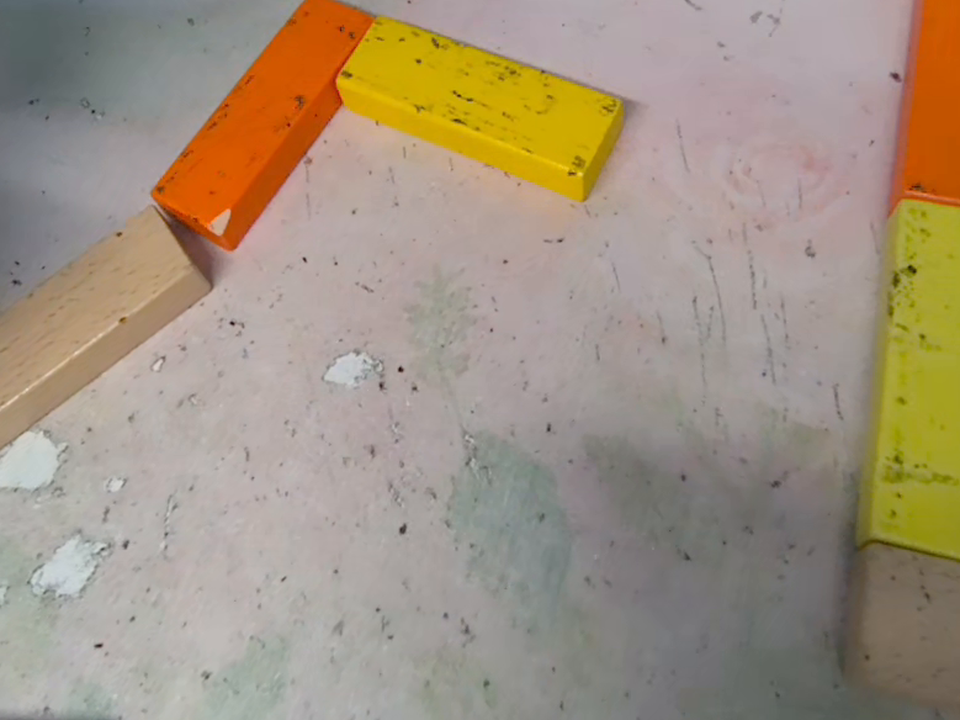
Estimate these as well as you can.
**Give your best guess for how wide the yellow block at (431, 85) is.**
It measures about 0.032 meters.

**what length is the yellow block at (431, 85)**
Best guess, 0.091 meters.

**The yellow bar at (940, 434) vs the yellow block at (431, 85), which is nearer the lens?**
It's the yellow bar.

